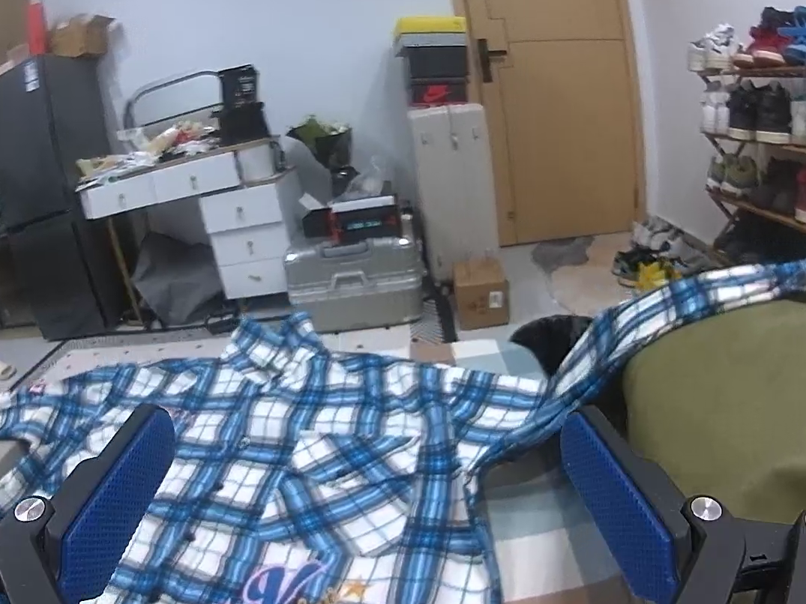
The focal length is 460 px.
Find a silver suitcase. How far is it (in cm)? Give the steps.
Pixel: (367, 283)
Edges: (288, 292), (422, 276)
Apparent size = √((422 − 288)² + (292 − 276)²) = 135 px
True size ≈ 45.2 cm
Distance from the camera = focal length × true size ÷ apparent size = 460 × 45.2 ÷ 135 = 154.0 cm
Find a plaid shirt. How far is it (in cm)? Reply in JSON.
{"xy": [309, 571], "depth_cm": 30.3}
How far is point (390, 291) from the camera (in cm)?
150.6
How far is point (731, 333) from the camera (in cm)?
23.5
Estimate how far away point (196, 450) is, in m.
0.454
